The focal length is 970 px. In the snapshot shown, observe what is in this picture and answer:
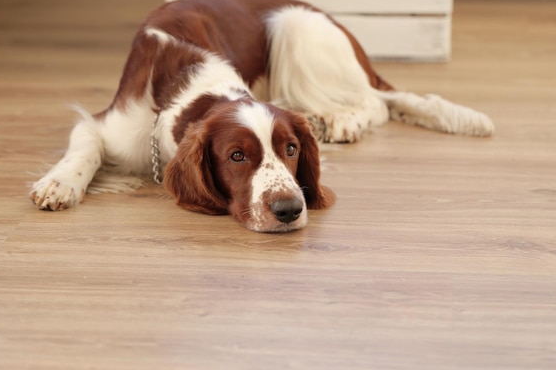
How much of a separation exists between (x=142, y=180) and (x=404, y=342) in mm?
1081

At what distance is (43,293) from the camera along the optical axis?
1888 millimetres

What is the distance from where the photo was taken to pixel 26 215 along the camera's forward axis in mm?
2311

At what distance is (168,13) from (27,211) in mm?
752

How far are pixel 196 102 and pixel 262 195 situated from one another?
0.37m

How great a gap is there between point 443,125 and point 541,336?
1.41 metres

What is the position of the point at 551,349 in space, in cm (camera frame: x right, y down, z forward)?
(48, 29, 170)

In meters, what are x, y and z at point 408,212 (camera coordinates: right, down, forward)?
(0.32, 0.07, 2.38)

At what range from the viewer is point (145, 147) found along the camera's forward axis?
2.58 m

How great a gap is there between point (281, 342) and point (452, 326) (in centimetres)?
32

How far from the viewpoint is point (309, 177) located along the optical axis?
2380mm

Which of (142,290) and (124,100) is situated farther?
(124,100)

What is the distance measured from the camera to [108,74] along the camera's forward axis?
3.75m

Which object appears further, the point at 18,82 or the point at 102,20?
the point at 102,20

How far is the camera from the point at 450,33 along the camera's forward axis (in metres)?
4.29

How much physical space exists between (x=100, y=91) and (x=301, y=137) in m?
1.34

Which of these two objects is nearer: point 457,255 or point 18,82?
point 457,255

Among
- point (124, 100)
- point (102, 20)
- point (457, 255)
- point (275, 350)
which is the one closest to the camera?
point (275, 350)

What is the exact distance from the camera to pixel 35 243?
214 centimetres

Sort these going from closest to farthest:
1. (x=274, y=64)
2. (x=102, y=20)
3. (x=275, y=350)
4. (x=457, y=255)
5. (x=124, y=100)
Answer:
(x=275, y=350) < (x=457, y=255) < (x=124, y=100) < (x=274, y=64) < (x=102, y=20)

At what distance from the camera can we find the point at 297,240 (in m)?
2.18

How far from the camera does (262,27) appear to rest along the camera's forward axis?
3.07 m

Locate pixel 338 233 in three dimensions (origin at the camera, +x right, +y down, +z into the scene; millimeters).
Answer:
(139, 111, 2230)
